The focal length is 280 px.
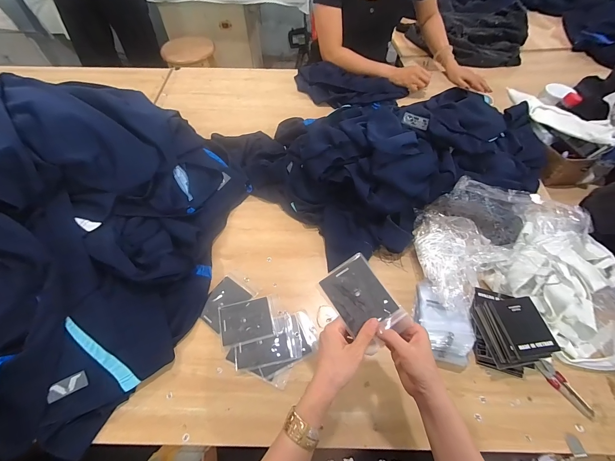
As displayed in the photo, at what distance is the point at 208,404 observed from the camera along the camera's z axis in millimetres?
493

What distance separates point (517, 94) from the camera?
0.848m

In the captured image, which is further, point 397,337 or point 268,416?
point 268,416

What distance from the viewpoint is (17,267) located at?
1.557 ft

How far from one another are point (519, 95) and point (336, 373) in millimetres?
971

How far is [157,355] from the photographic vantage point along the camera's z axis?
519 mm

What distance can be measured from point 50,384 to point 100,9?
1.663 metres

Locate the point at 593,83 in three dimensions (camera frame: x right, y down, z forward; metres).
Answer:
(1.024, -0.527, 1.004)

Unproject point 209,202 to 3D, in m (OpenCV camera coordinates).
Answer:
(-0.238, -0.069, 0.678)

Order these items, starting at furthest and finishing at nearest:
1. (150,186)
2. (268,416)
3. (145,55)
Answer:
(145,55) > (150,186) > (268,416)

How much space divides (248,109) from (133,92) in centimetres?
39.3

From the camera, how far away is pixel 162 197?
60.0 cm

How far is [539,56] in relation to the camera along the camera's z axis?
1.172 meters

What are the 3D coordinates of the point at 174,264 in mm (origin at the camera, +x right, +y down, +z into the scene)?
(-267, 68, 560)

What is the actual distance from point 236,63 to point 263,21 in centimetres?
59.5

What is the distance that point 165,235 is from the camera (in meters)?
0.593

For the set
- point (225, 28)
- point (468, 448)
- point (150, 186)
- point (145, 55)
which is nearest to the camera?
point (468, 448)

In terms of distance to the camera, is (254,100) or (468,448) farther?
(254,100)

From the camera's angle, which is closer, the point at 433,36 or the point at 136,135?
the point at 136,135

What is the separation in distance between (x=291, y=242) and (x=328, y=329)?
12.36 inches

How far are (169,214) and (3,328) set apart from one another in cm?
30.7

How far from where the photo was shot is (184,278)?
59.9cm

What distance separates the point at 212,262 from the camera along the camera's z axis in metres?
0.643
